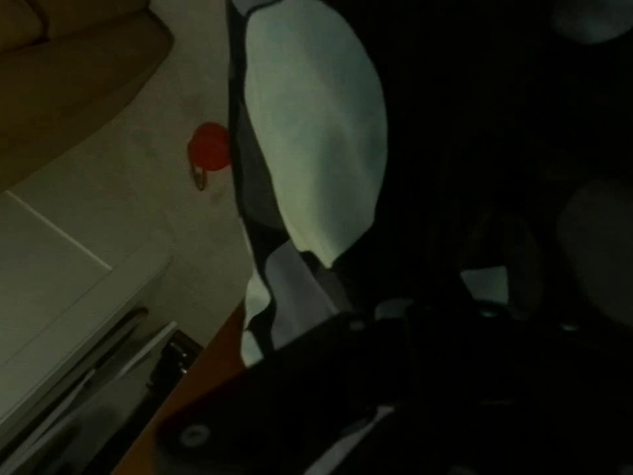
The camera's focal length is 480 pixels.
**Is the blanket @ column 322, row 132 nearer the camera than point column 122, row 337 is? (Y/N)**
Y

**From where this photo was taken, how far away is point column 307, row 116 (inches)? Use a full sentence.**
The camera sees point column 307, row 116 at a depth of 7.1 inches.

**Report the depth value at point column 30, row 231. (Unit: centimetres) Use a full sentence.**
From where the picture was taken, point column 30, row 231 is about 146.8 centimetres away.

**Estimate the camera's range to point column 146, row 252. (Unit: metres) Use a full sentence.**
Measured from the camera, point column 146, row 252 is 1.612 metres away.

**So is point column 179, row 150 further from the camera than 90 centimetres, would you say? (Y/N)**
Y

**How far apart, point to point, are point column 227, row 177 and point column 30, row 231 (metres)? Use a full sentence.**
The actual distance between point column 227, row 177 and point column 30, row 231 is close to 0.636 metres.

